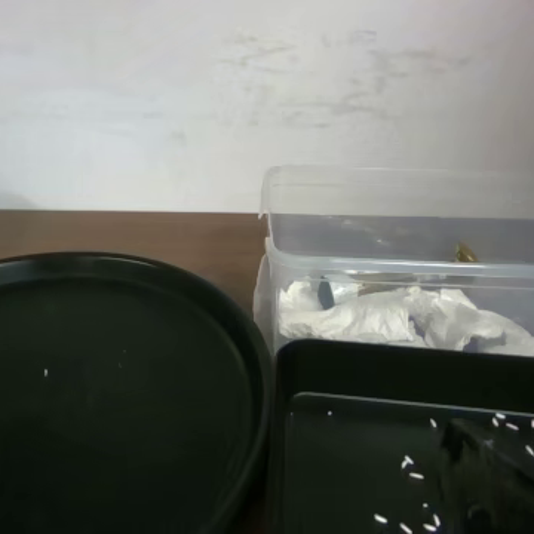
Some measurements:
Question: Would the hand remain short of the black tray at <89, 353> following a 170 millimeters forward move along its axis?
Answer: Yes

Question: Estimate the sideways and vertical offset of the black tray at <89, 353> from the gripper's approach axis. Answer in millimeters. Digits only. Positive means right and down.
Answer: (-92, 146)

